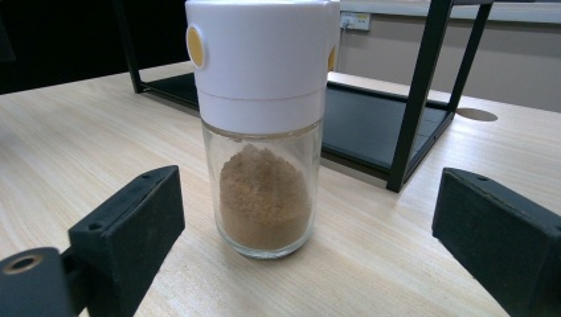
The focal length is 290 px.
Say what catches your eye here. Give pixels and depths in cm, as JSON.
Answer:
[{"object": "jar", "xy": [265, 124], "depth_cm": 12.5}]

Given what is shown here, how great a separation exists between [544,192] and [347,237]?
17.1cm

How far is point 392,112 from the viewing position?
0.341m

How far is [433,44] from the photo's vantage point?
0.162m

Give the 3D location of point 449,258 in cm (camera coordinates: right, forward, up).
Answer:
(10.3, 17.3, -6.0)

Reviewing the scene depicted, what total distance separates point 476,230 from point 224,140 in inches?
3.99

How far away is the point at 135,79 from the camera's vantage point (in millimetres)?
421

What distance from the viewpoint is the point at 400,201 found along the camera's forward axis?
218 mm

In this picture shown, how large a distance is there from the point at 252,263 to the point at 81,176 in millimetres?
180

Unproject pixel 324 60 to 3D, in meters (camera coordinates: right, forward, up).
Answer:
(0.020, 0.125, 0.044)

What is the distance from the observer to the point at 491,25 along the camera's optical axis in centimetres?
112.1

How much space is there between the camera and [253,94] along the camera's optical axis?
118 millimetres

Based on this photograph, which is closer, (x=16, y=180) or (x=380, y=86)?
(x=16, y=180)

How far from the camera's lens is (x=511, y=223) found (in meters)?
0.068

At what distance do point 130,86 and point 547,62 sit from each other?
1396 millimetres

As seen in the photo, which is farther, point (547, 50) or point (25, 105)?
point (547, 50)

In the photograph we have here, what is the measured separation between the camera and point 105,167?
26.0 cm

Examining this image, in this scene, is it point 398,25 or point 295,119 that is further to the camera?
point 398,25
